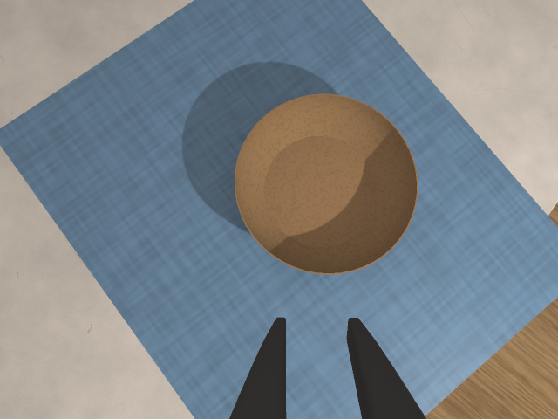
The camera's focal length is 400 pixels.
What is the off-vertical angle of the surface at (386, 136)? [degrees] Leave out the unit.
23
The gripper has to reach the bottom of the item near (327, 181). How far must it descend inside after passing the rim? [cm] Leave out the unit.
4
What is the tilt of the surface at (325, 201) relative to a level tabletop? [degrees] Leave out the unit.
0
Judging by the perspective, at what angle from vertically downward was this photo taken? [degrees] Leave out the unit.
9
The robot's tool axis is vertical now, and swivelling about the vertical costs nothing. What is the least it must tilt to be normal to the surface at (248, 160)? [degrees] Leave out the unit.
59
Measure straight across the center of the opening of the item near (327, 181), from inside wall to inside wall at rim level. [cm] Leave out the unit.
14
